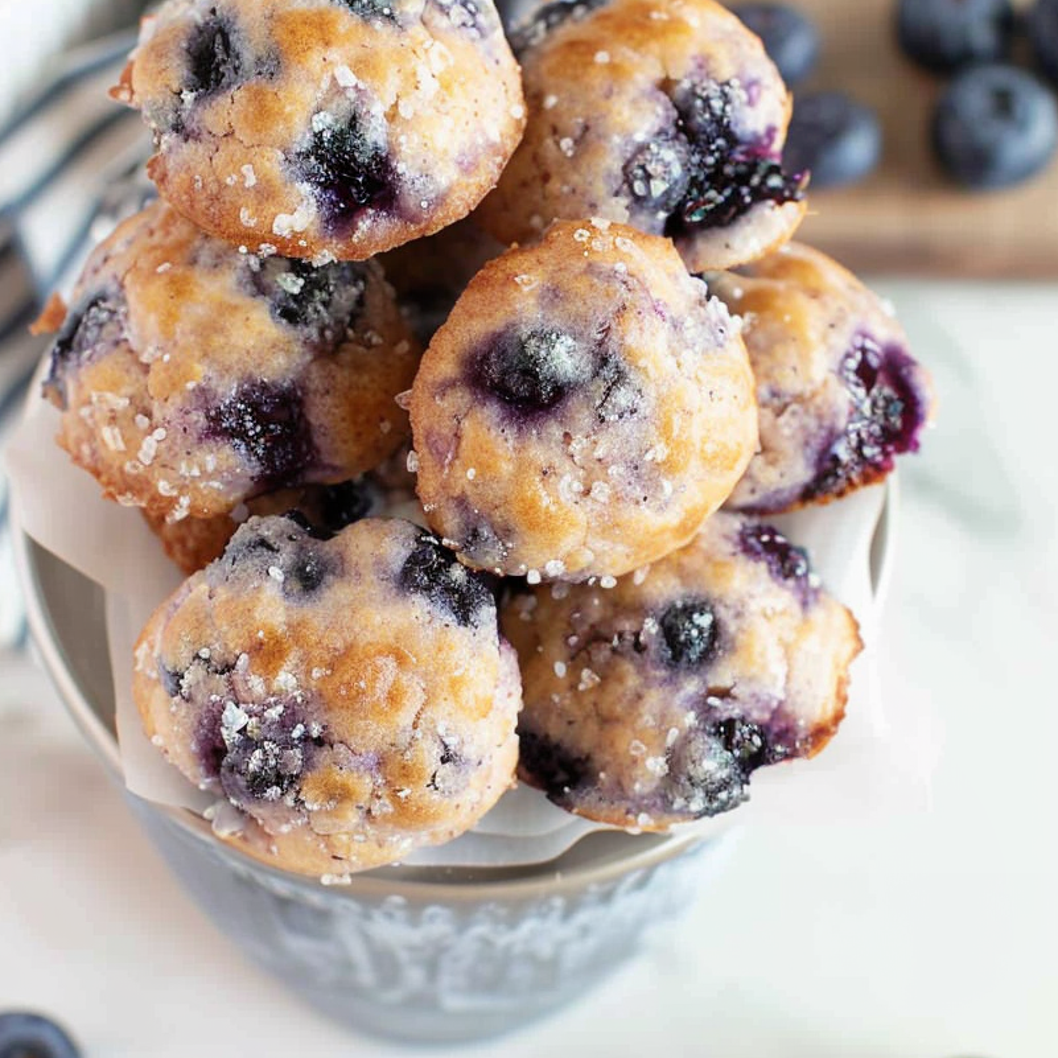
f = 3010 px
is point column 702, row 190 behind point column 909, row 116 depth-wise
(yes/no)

No

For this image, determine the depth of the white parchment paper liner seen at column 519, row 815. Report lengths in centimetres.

32.4 centimetres

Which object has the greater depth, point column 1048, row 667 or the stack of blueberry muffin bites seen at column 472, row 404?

Point column 1048, row 667

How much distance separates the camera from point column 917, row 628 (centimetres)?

43.5 centimetres

